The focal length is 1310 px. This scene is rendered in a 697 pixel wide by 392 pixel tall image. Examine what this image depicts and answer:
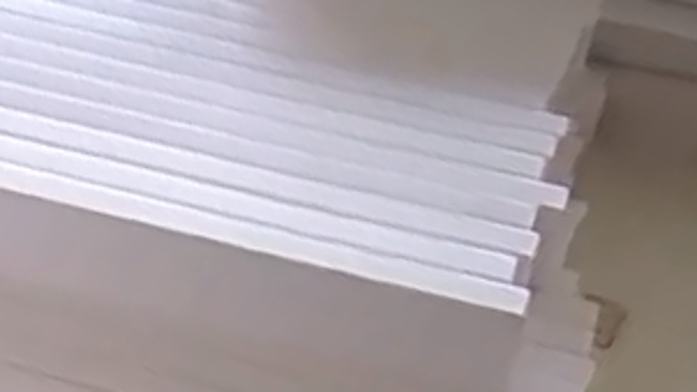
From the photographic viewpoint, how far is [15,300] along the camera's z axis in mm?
578

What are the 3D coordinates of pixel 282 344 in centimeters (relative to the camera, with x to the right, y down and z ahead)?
(-2.8, 6.3, 55.4)

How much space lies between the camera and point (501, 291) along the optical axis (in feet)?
1.729

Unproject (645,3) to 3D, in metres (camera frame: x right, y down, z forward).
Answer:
(0.164, -0.106, 0.737)

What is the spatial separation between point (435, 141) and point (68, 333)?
0.187 m

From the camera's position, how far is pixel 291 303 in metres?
0.544

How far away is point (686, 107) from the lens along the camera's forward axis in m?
0.746

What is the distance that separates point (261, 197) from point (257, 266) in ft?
0.131

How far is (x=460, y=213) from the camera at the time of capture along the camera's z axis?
564 mm

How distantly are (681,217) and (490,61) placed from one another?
14.4 cm

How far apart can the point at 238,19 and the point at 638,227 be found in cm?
23.9

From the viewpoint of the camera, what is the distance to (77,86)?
62.4 cm

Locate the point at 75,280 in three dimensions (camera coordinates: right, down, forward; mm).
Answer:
(-120, 37, 570)

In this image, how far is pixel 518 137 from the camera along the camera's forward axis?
60.1 centimetres

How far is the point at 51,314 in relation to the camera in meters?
0.576

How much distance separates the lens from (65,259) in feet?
1.860

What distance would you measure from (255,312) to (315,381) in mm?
39

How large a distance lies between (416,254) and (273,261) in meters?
0.060
